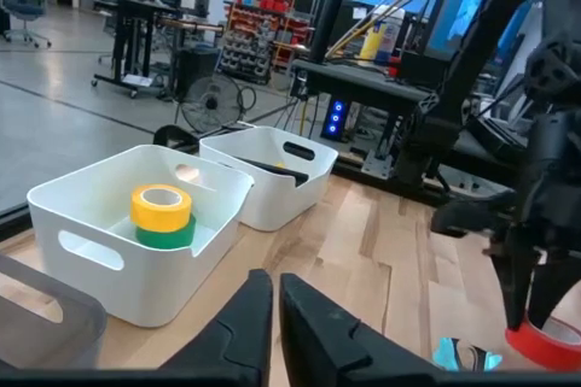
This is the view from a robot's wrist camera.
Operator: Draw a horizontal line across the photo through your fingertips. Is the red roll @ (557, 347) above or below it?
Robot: below
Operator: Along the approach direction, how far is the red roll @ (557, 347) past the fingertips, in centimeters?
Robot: approx. 16.7 centimeters
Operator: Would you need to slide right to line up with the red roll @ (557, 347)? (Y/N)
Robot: Y
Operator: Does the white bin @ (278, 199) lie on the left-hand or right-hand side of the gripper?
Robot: right
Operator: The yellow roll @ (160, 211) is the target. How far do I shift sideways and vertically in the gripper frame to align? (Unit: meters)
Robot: 0.089 meters to the left / 0.066 meters down
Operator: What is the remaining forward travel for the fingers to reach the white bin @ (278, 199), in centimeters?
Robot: approx. 36.3 centimeters
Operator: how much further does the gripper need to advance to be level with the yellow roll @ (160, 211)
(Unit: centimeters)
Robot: approx. 26.5 centimeters
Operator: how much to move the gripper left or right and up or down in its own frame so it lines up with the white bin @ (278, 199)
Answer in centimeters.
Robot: 3.5 centimeters to the right / 8.3 centimeters down
